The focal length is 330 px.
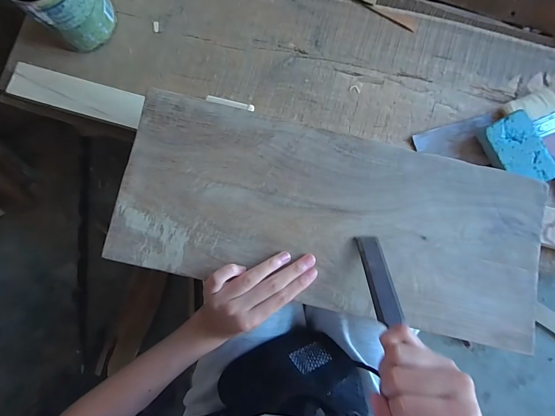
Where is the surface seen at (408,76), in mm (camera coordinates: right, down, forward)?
(193, -196, 490)

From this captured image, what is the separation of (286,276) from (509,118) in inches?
14.59

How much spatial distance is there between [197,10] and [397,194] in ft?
1.34

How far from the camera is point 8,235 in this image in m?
0.79

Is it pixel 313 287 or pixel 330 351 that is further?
pixel 330 351

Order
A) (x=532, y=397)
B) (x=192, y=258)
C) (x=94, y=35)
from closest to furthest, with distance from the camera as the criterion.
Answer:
(x=192, y=258), (x=94, y=35), (x=532, y=397)

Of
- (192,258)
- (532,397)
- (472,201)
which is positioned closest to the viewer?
(192,258)

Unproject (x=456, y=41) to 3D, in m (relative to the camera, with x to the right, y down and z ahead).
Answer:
(0.263, -0.247, 0.491)

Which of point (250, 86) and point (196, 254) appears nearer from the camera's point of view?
point (196, 254)

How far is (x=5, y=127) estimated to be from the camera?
2.295 ft

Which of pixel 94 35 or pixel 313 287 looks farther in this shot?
pixel 94 35

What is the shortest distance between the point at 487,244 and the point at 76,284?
2.705 ft

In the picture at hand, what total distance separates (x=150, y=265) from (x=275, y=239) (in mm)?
135

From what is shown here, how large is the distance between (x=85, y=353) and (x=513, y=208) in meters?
0.85

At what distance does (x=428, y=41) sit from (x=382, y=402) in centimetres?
48.5

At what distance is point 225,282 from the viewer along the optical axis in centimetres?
32.6

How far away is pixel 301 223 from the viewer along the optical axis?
0.36 metres

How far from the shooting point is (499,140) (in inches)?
17.55

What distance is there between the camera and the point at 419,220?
0.37 metres

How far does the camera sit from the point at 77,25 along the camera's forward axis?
437 mm

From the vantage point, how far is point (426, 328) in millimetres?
356

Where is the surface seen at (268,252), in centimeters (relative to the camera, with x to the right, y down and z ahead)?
(-1.0, 4.8, 35.0)

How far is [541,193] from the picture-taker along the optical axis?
391 millimetres
